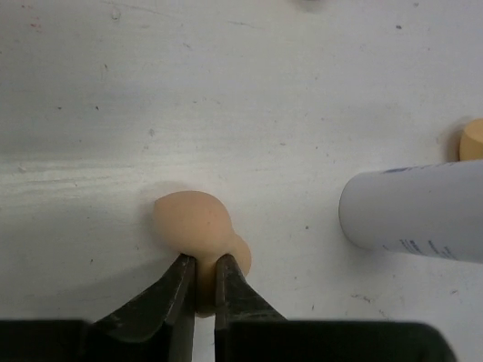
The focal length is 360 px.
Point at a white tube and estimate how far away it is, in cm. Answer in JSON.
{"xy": [455, 209], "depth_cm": 14.1}
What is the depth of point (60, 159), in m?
0.14
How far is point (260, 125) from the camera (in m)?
0.17
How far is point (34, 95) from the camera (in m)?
0.14
